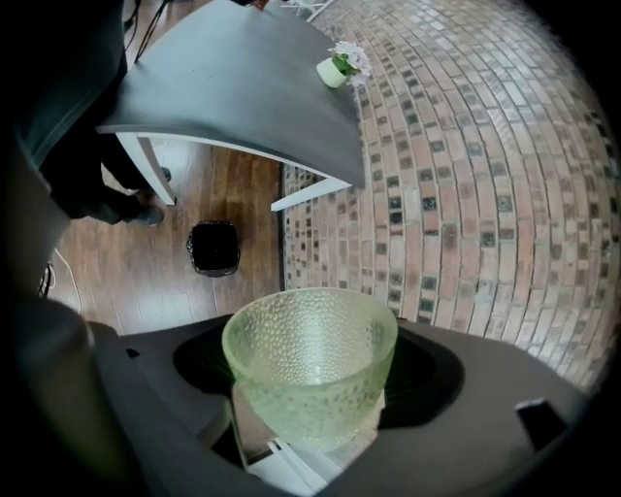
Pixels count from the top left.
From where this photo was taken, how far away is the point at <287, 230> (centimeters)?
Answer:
Close to 103 cm.
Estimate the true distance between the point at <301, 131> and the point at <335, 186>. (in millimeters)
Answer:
Somewhere around 329 mm.
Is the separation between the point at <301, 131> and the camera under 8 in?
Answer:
no
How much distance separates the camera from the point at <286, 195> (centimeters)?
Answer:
Around 105 cm.
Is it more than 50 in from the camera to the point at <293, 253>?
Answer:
no
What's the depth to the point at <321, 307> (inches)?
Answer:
Close to 4 in.
